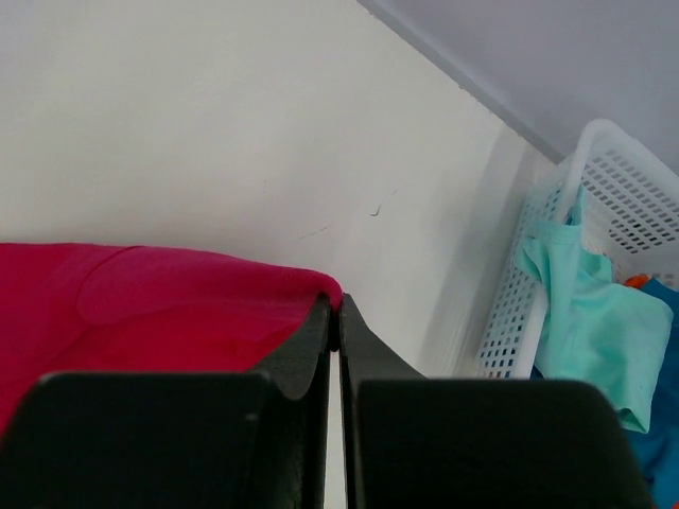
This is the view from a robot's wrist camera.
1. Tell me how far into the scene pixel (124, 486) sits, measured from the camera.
29 mm, roughly.
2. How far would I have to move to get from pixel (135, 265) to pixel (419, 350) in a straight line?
Roughly 261 mm.
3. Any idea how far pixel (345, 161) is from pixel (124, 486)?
About 393 mm.
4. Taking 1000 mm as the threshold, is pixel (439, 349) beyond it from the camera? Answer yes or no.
no
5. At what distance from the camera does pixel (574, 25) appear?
It's roughly 404 mm from the lens.
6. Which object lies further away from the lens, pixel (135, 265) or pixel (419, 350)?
Pixel (419, 350) is further.
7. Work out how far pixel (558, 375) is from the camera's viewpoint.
356 mm from the camera.
